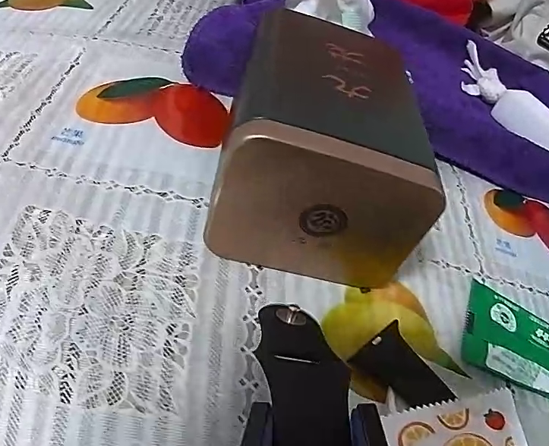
The fruit-print tablecloth located at x=16, y=266 is at a depth of 155mm.
The Euclidean distance from the fruit-print tablecloth located at x=16, y=266 to the green sachet located at x=540, y=365 measures 234mm.
Out of the green sachet located at x=540, y=365 and the small white packet located at x=532, y=122, the one further from the camera is the small white packet.
The dark green tin located at x=327, y=137 lies at a distance from the small white packet located at x=532, y=122 of about 271mm.
